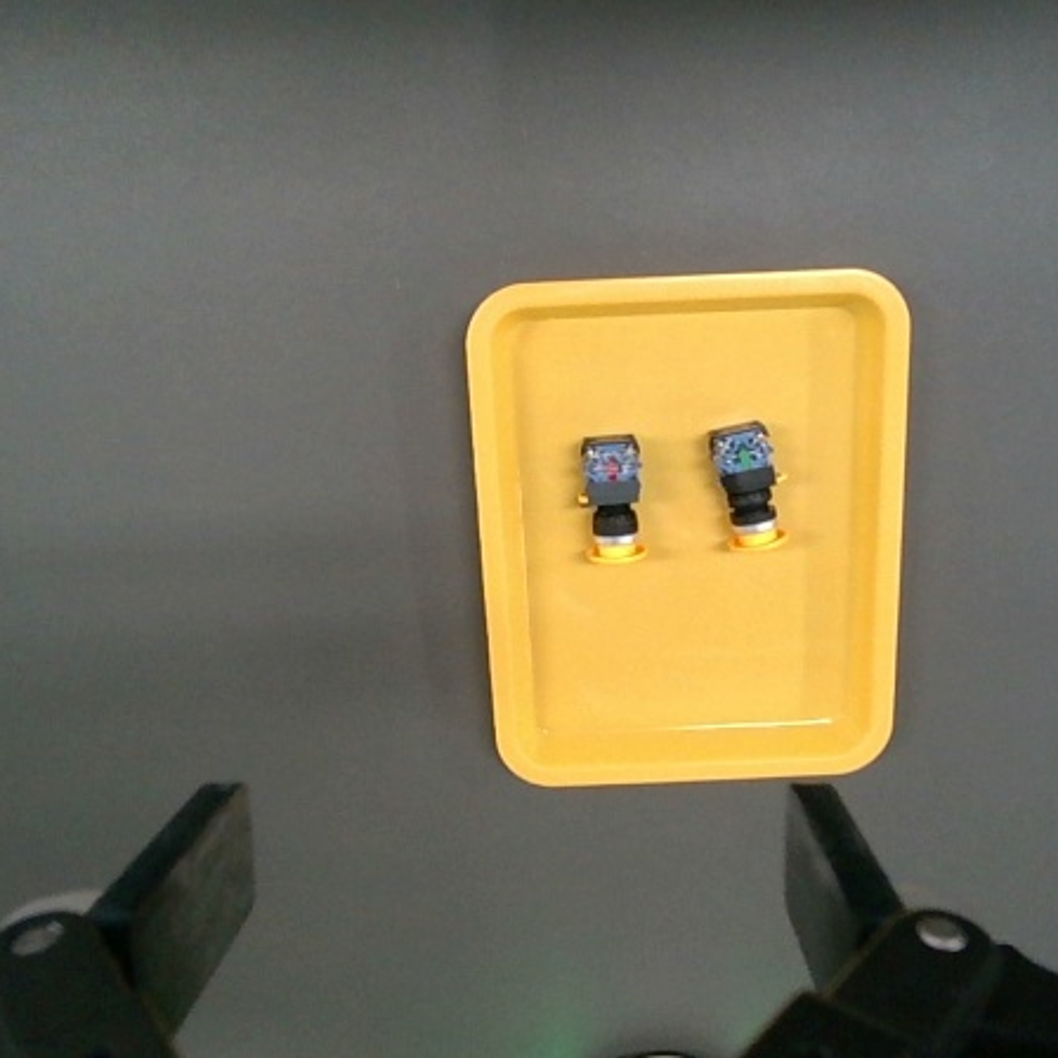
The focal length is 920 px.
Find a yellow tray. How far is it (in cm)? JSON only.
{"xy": [704, 657], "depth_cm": 62.8}
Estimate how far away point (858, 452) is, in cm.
58.8
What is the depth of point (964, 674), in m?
0.629
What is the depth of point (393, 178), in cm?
55.6
